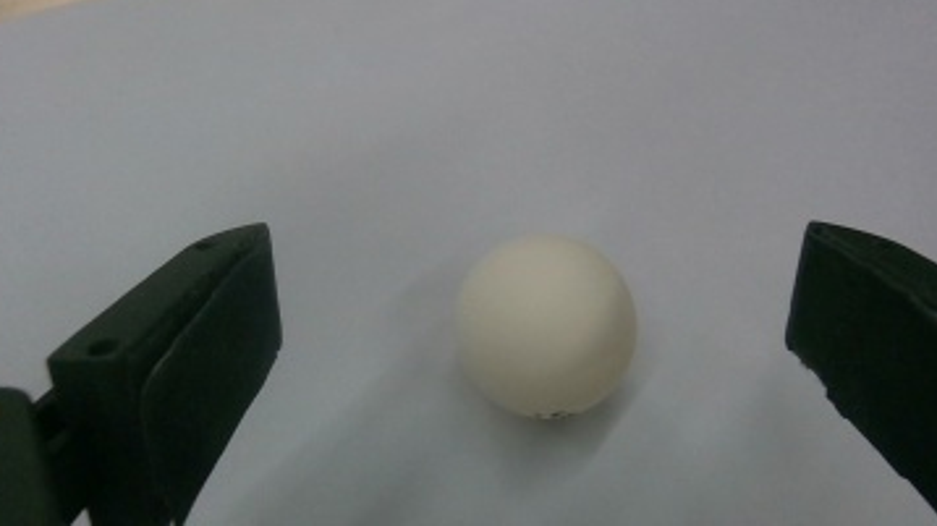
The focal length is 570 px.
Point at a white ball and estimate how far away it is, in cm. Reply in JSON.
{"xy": [545, 299], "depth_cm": 11.3}
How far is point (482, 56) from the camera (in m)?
0.23
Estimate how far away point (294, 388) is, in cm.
13.3
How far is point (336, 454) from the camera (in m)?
0.12
